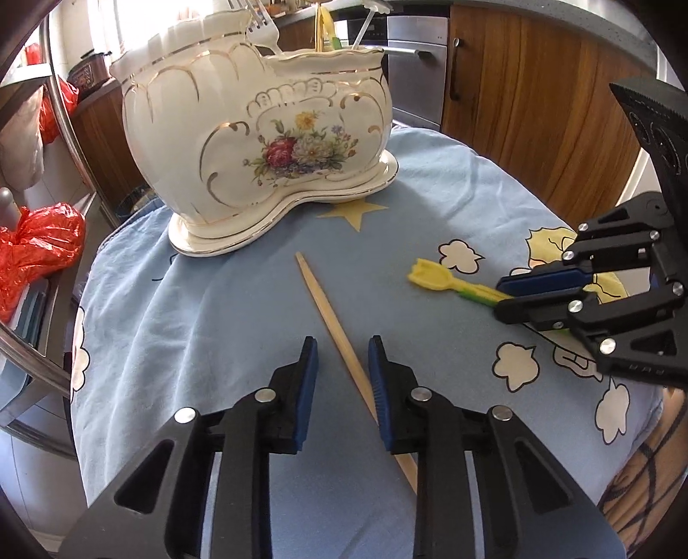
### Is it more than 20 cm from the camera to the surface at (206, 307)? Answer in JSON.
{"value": false}

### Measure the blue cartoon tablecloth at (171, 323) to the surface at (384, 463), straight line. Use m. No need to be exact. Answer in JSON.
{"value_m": 0.14}

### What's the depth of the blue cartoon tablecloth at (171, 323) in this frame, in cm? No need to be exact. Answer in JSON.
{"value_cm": 13}

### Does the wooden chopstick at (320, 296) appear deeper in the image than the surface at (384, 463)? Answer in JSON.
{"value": true}

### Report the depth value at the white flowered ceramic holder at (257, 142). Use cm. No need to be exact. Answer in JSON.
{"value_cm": 12}

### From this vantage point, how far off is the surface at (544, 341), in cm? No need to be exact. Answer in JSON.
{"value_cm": 12}

